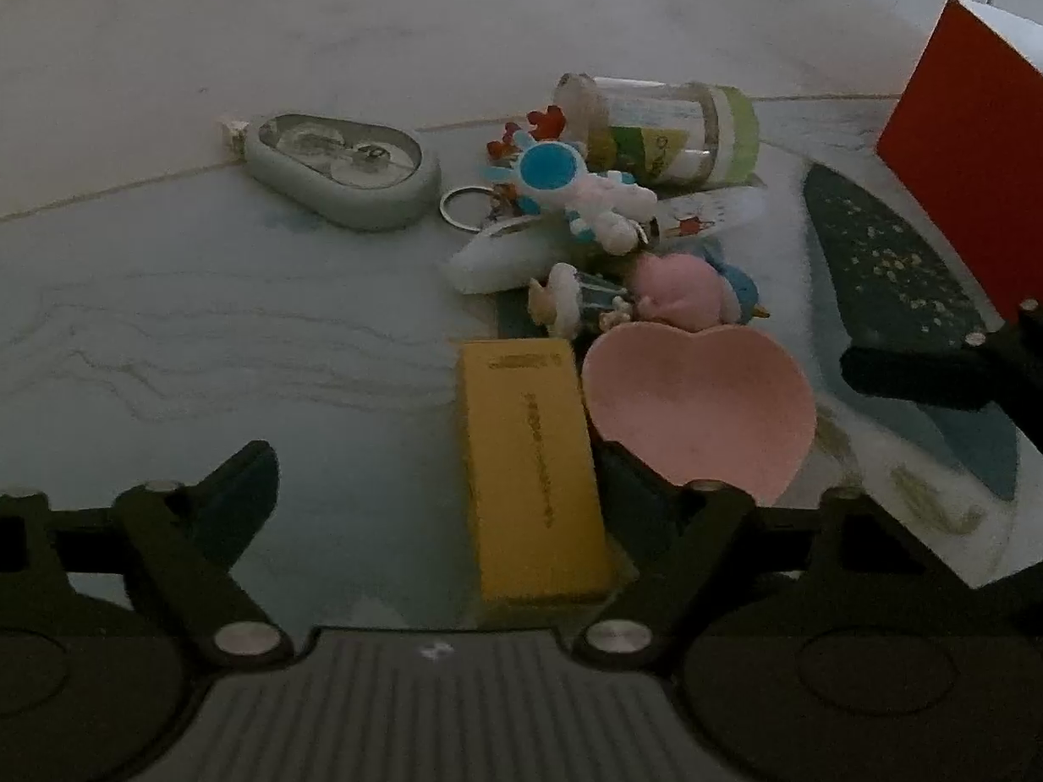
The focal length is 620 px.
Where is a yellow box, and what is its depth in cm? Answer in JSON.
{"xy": [536, 525], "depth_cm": 12.1}
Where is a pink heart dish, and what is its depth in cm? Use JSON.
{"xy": [720, 402], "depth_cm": 17.0}
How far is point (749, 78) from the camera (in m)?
0.32
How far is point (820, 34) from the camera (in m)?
0.37
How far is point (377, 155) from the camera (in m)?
0.23
